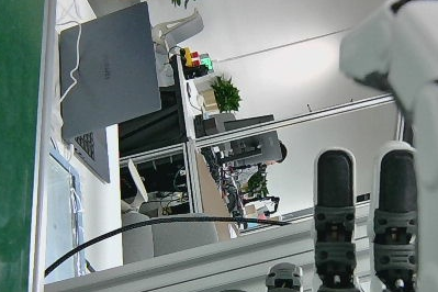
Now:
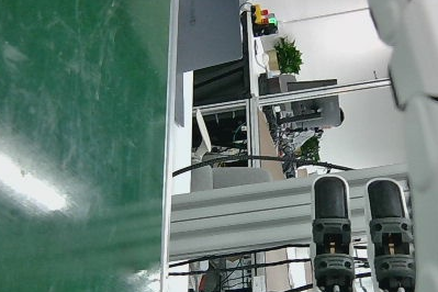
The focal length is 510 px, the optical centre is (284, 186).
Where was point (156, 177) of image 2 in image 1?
[15, 284]
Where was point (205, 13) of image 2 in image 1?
[120, 66]
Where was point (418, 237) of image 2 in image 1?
on the gripper
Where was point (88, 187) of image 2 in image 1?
out of view
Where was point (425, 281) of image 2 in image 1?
on the gripper
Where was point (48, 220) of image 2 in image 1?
out of view
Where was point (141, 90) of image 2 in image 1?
out of view
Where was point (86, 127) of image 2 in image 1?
out of view
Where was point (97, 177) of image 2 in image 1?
out of view
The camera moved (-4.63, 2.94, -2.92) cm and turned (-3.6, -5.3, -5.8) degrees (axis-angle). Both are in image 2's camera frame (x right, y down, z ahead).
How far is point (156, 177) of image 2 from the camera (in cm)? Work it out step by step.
Match in image 1: (15, 284)
Lens distortion: small
With the camera's turn undone = (15, 284) rotated by (3.6, 5.3, 5.8) degrees = (68, 224)
Parallax in x = 68 - 156 = -88 px
Pixels from centre = 68 - 284 = -216 px
Depth = (focal length * move right - pixels from centre * move ahead) / parallax = (510 * (-4.63) - (-216) * (-2.92)) / (-88) = (-2361.3 - 630.72) / (-88) = -2992.02 / (-88) = 34.0 cm
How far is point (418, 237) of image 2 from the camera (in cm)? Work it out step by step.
Match in image 1: it moves with the camera, so can't triangulate
Estimated depth ≈ 7.5 cm
